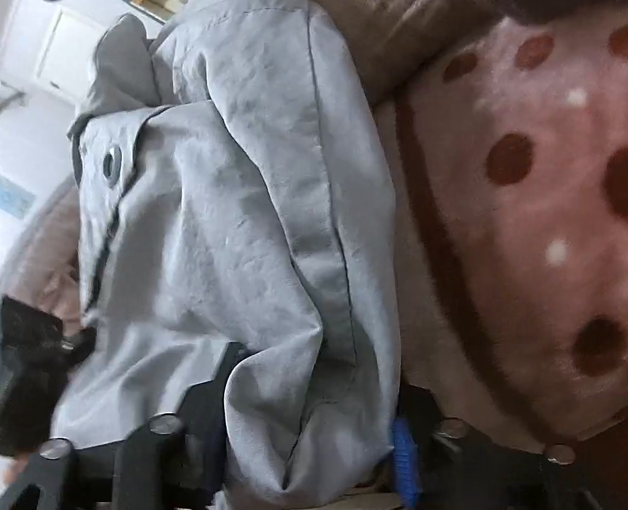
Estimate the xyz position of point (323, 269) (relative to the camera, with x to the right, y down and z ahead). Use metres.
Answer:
(0.002, 0.004, 0.101)

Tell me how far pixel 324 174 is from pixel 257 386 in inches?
2.41

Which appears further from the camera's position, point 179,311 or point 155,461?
point 179,311

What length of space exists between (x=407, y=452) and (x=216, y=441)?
1.70 inches

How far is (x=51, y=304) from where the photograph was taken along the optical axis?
0.702 meters

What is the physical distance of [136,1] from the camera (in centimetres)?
223.8

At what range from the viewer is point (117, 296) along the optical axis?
5.70 inches

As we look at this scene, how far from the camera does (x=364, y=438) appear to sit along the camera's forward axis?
8.8 cm

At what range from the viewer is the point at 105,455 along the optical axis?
0.069 metres

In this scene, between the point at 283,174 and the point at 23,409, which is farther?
the point at 23,409

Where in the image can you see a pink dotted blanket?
(619, 183)

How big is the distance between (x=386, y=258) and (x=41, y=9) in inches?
158.60

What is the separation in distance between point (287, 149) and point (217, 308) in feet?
0.177

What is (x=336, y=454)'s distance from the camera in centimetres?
8.6

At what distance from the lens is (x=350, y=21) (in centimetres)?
14.8

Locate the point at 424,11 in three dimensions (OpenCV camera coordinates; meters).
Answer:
(0.048, -0.105, 0.132)

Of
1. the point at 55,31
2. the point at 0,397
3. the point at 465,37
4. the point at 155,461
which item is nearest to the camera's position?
the point at 155,461

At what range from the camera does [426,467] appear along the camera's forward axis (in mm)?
69
